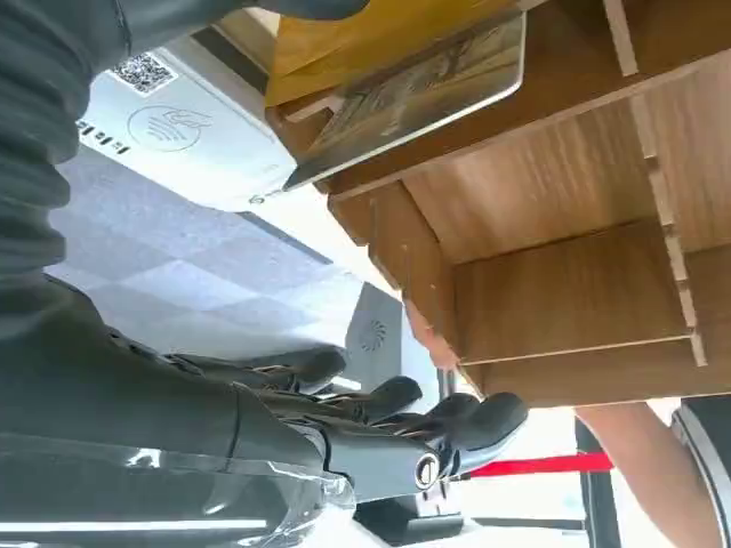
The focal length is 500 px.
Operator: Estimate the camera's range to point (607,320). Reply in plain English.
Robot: Roughly 0.193 meters from the viewpoint.
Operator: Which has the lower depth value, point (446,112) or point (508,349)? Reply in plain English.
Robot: I'd say point (446,112).
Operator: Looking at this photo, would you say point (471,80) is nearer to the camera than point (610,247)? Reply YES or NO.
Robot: YES
